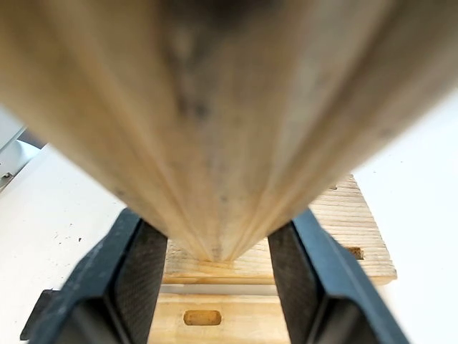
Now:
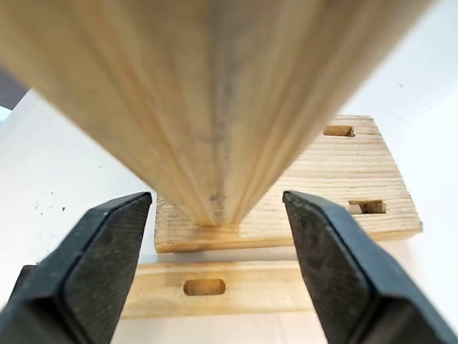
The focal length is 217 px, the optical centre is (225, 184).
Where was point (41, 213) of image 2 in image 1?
[59, 243]
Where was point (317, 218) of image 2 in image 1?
on the gripper
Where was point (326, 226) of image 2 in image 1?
on the gripper
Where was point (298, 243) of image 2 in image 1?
on the gripper
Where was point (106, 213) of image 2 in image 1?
on the gripper
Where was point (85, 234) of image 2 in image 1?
on the gripper
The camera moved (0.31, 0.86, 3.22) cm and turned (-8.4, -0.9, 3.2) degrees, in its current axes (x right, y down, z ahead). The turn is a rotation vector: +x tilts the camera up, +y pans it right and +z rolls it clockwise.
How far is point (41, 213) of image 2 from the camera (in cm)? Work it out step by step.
In image 1: (59, 243)
Lens distortion: small
With the camera's turn undone = (59, 243) rotated by (8.4, 0.9, -3.2) degrees = (72, 218)
Parallax in x = 72 - 41 = 31 px
Pixels from centre = 72 - 225 = -153 px
Depth = (focal length * move right - pixels from centre * move ahead) / parallax = (217 * 0.31 - (-153) * 3.22) / 31 = (67.27 - (-492.66)) / 31 = 559.93 / 31 = 18.1 cm
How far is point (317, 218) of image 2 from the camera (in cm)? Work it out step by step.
In image 1: it moves with the camera, so can't triangulate
Depth: about 7.1 cm
